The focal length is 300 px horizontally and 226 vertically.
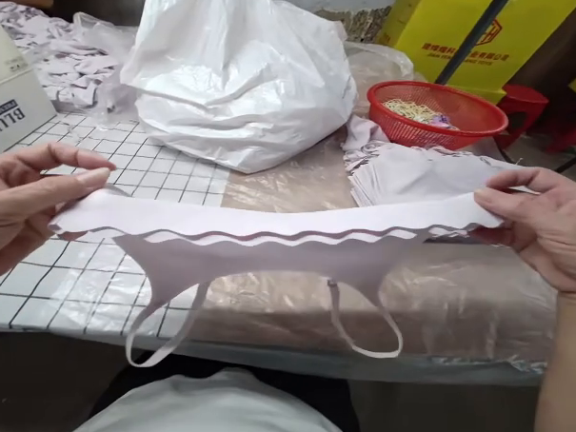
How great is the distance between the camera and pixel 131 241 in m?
0.25

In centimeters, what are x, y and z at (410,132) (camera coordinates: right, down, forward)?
(28.0, -25.9, 69.8)

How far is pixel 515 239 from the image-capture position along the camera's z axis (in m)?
0.25

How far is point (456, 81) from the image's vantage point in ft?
5.63

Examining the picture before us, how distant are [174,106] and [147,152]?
148 millimetres

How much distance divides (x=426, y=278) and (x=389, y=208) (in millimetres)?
285

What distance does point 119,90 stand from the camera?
0.58m

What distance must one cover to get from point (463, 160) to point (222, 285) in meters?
0.47

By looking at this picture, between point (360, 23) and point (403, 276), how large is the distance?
2.07 m

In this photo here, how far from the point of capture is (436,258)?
486 millimetres

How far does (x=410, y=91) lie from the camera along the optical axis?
78.7 centimetres

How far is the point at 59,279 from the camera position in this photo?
14.07 inches

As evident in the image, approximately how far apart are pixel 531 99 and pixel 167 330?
2563mm

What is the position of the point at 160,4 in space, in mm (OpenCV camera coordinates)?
(-173, -382, 365)

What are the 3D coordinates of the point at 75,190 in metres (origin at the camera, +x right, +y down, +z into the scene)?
(-0.119, -0.019, 0.161)

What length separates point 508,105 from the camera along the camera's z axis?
2014 millimetres

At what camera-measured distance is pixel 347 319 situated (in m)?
0.40
